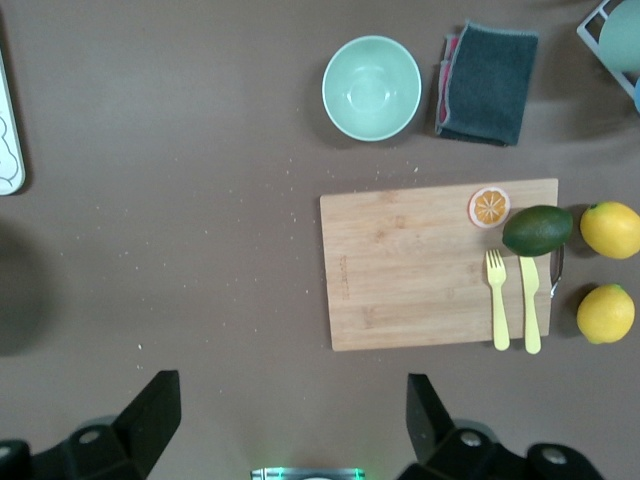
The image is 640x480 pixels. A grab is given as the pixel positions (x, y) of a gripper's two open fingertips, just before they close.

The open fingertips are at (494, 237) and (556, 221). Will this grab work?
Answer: No

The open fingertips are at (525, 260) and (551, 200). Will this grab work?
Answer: Yes

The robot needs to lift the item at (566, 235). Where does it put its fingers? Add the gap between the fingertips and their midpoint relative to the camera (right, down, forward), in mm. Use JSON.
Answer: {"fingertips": [[515, 259], [548, 198]], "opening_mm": 90, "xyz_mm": [279, -16, 512]}

